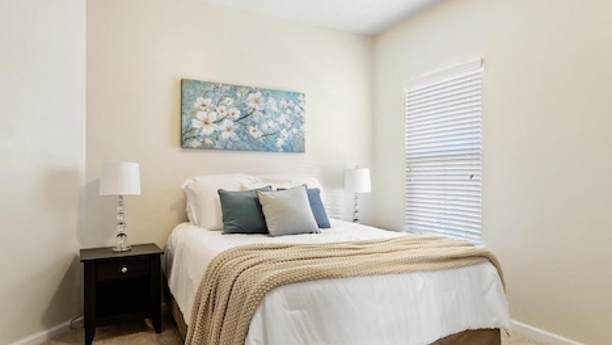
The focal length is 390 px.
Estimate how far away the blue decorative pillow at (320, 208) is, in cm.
307.8
